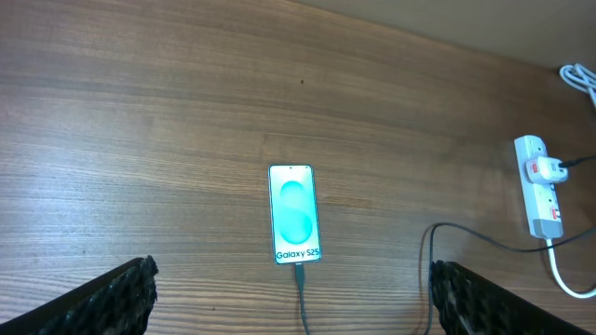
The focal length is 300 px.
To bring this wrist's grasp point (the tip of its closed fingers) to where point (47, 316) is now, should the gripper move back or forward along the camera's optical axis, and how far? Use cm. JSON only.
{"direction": "back", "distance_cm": 3.7}

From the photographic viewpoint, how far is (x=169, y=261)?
391 mm

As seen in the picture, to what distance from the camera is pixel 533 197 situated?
0.577m

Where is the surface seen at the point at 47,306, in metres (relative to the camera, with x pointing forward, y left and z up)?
(0.062, 0.052, -0.029)

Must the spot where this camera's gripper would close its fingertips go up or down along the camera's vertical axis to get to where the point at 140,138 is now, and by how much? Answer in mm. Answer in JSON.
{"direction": "up", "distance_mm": 77}

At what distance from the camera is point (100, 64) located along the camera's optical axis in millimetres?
439

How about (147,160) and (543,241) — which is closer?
(147,160)

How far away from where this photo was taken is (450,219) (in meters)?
0.530

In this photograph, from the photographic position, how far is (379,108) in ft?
1.826

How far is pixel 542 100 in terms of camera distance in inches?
27.32

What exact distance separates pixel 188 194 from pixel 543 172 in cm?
62.5

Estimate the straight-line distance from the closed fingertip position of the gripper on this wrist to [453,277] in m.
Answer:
0.048

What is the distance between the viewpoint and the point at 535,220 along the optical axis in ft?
1.863

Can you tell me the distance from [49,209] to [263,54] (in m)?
0.381

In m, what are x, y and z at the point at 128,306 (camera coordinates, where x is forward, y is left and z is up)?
(0.084, 0.048, -0.039)

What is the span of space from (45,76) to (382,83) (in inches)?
21.14

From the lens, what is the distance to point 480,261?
1.717ft

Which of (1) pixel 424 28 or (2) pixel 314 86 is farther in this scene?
(1) pixel 424 28

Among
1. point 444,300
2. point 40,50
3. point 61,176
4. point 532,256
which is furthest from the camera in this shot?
point 532,256

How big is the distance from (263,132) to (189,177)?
0.131 meters

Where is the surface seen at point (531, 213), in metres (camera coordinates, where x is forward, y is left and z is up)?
(0.576, -0.449, -0.087)

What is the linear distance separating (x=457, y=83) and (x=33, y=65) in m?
0.736

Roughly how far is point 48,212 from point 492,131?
765 mm

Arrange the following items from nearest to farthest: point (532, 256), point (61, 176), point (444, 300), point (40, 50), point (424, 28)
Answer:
point (444, 300) → point (61, 176) → point (40, 50) → point (532, 256) → point (424, 28)

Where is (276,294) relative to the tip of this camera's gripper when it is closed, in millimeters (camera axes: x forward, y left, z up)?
(320, 30, -141)

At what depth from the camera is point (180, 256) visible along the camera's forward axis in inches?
15.59

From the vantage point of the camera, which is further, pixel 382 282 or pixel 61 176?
pixel 382 282
